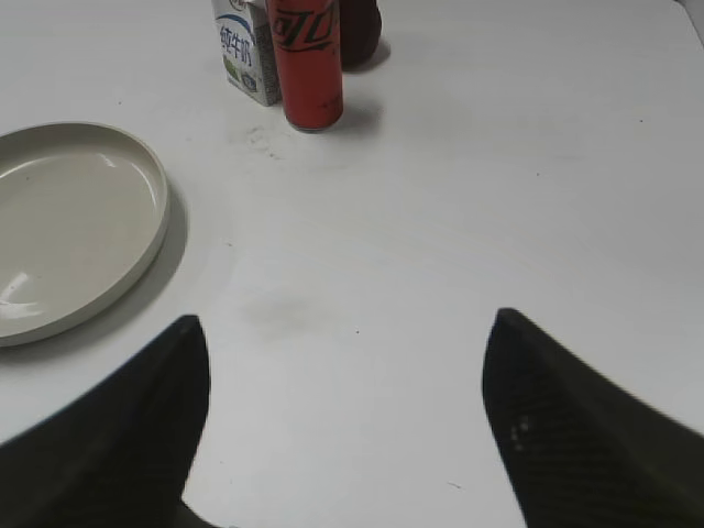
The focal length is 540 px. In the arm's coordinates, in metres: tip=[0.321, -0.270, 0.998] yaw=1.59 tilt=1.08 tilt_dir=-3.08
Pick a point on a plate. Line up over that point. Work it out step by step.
Plate: at (84, 189)
Spot straight below the gripper: below the image
Error right in the image: about -0.231 m
Error up in the image: about 0.264 m
Image right, in the arm's axes = (cos(yaw), sin(yaw)) = (cos(1.59), sin(1.59)) = (-0.019, 1.000)
Image up, in the arm's axes = (-sin(yaw), cos(yaw)) = (-1.000, -0.019)
Move = error right * image right + error up * image up = -0.231 * (-0.019, 1.000) + 0.264 * (-1.000, -0.019) = (-0.260, -0.236) m
Goal = tip + move = (0.321, -0.270) + (-0.260, -0.236) = (0.061, -0.506) m
Distance to move = sqrt((-0.260)^2 + (-0.236)^2) = 0.351 m
Lined up before moving (within 0.02 m)? 0.351 >= 0.02, so no
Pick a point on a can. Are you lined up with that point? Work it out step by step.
Can: at (304, 24)
Spot straight below the gripper: below the image
Error right in the image: about -0.036 m
Error up in the image: about 0.330 m
Image right, in the arm's axes = (cos(yaw), sin(yaw)) = (cos(1.59), sin(1.59)) = (-0.019, 1.000)
Image up, in the arm's axes = (-sin(yaw), cos(yaw)) = (-1.000, -0.019)
Move = error right * image right + error up * image up = -0.036 * (-0.019, 1.000) + 0.330 * (-1.000, -0.019) = (-0.329, -0.042) m
Goal = tip + move = (0.321, -0.270) + (-0.329, -0.042) = (-0.008, -0.312) m
Distance to move = sqrt((-0.329)^2 + (-0.042)^2) = 0.332 m
Lined up (within 0.02 m)? 0.332 >= 0.02, so no
